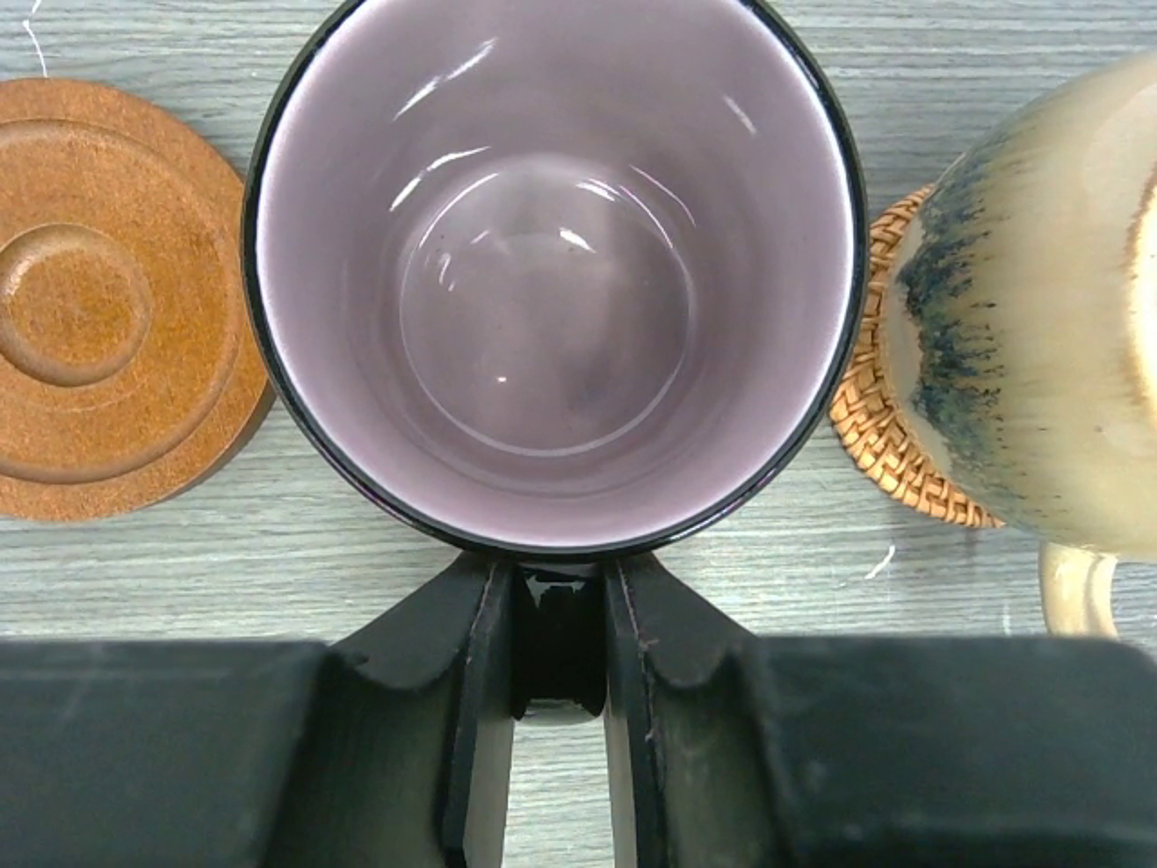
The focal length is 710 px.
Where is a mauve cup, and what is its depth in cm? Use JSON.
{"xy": [555, 235], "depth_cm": 16.3}
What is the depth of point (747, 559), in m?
0.200
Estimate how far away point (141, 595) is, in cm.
18.9
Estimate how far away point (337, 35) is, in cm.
9.6
